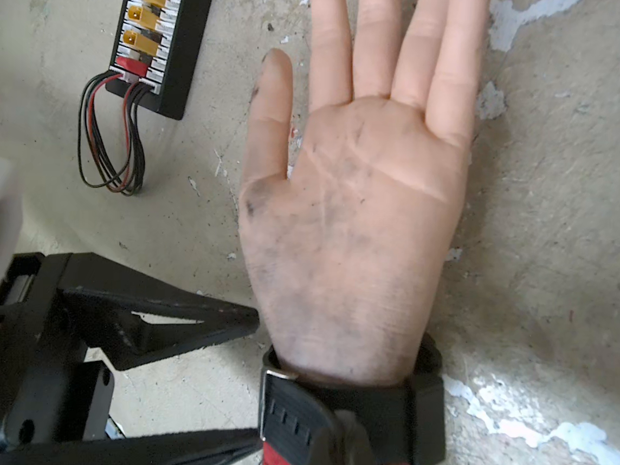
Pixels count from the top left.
> Can you tell how far the black watch at [397, 413] is from the camera?
A) 0.05 meters B) 0.01 meters C) 0.12 meters D) 0.02 meters
C) 0.12 meters
> hand lined up w/ the black watch at [397, 413] to within 0.04 meters?
A) No B) Yes
B) Yes
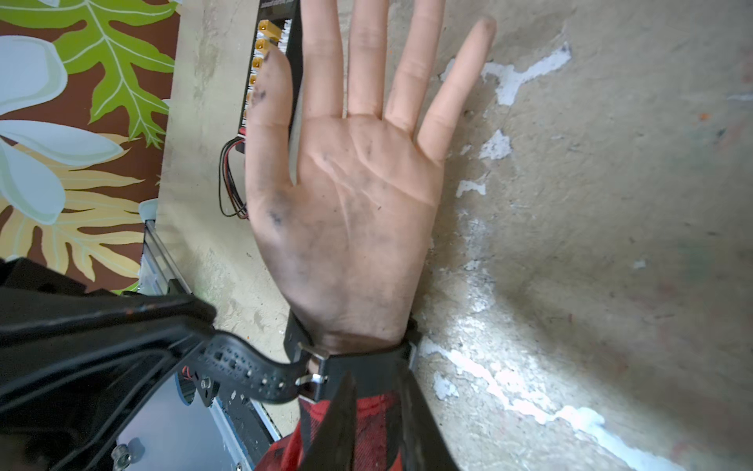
> Can you tell how far the black watch at [236, 373] is from the camera?
A) 0.17 meters B) 0.10 meters
B) 0.10 meters
> hand lined up w/ the black watch at [236, 373] to within 0.026 meters?
A) Yes B) No
B) No
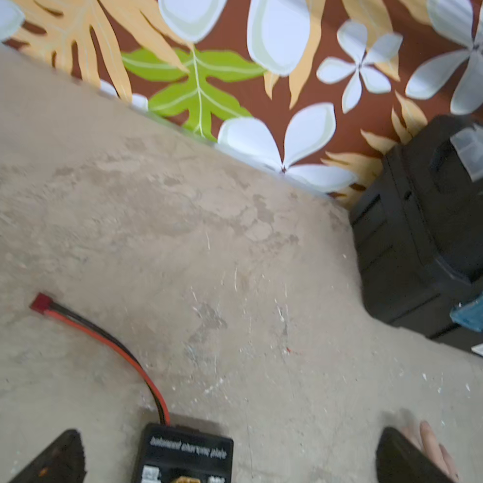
> Can you tell how far the black toolbox at [449, 232] is from the camera?
A) 0.57 meters B) 0.32 meters
B) 0.32 meters
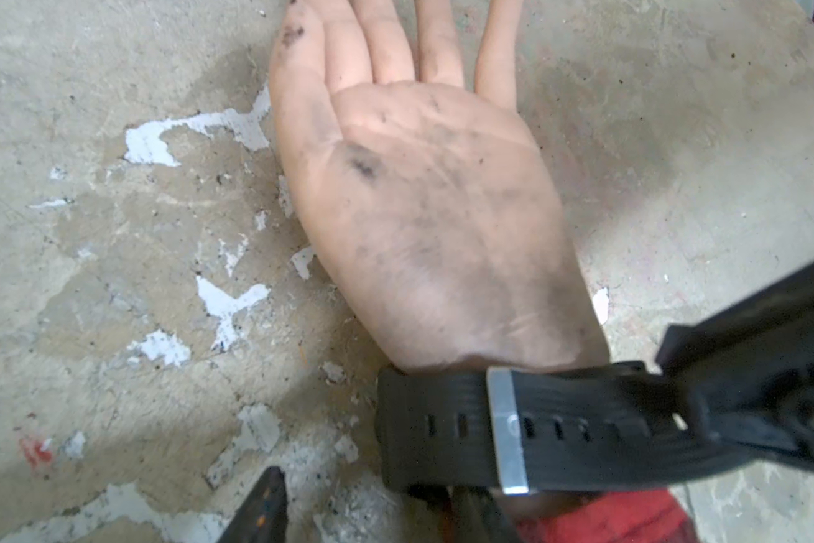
> Can you tell how far the black strap at [604, 436] is from the camera?
A) 0.09 meters B) 0.18 meters C) 0.04 meters
A) 0.09 meters
